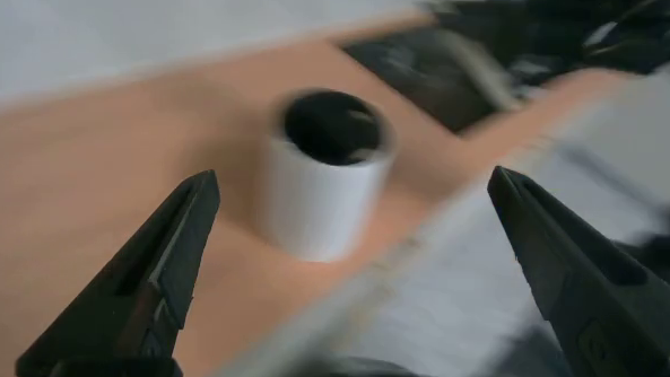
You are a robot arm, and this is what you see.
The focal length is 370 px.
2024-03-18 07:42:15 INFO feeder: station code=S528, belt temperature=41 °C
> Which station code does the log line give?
S528
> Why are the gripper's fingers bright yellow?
They're not yellow; they're black
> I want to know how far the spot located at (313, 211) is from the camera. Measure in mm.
Its depth is about 431 millimetres.
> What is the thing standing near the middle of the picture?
It looks like a white, cup-like cylinder with a dark inside.
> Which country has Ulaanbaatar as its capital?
Mongolia
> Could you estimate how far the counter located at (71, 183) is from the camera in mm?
Somewhere near 532 millimetres.
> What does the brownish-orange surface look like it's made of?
Wood or wood laminate
